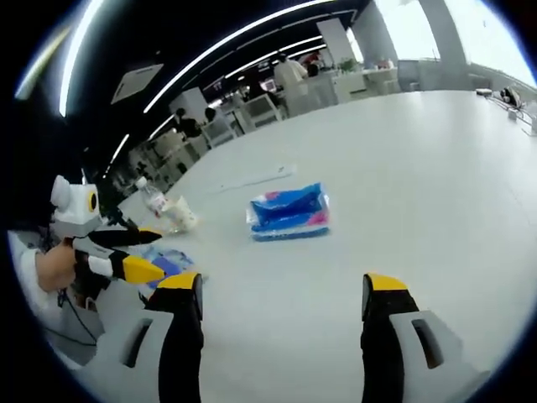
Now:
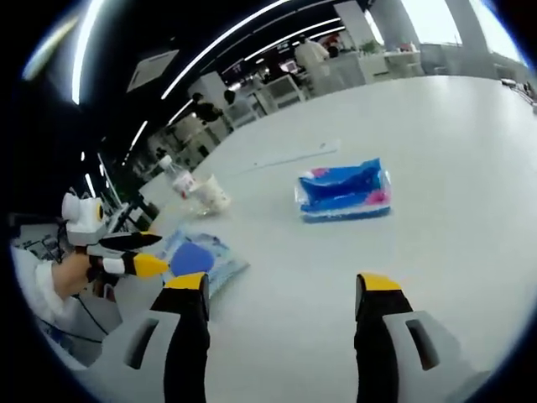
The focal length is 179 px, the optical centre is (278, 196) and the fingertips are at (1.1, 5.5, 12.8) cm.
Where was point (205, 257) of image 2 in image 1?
[174, 270]
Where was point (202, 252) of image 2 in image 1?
[171, 266]
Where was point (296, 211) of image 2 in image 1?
[248, 231]
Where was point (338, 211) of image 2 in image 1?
[283, 231]
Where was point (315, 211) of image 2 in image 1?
[264, 231]
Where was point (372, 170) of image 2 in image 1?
[312, 194]
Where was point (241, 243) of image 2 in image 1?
[204, 259]
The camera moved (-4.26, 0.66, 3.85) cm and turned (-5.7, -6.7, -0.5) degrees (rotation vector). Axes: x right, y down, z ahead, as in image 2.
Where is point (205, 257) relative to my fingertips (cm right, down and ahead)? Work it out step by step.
In image 1: (174, 270)
Lens distortion: too large to triangulate
Depth ≈ 26.8 cm
Right of the camera ≈ -12.0 cm
Down from the camera ≈ 10.2 cm
From the fingertips = (right, down, depth) - fingertips = (-12.0, 10.2, 26.8) - (1.1, 5.5, 12.8) = (-13.1, 4.7, 14.0) cm
Between the fingers? no
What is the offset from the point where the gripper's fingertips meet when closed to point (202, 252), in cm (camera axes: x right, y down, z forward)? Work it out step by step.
In image 1: (171, 266)
Lens distortion: too large to triangulate
Depth ≈ 28.1 cm
Right of the camera ≈ -13.2 cm
Down from the camera ≈ 9.8 cm
From the fingertips = (right, down, depth) - fingertips = (-13.2, 9.8, 28.1) - (1.1, 5.5, 12.8) = (-14.3, 4.3, 15.3) cm
Between the fingers? no
